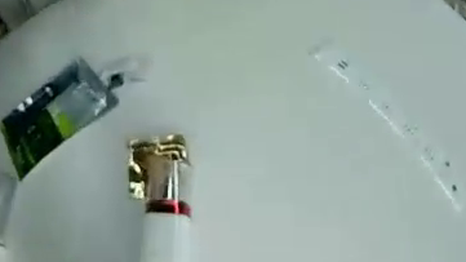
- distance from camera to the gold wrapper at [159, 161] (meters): 0.272
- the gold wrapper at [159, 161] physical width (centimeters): 6.4
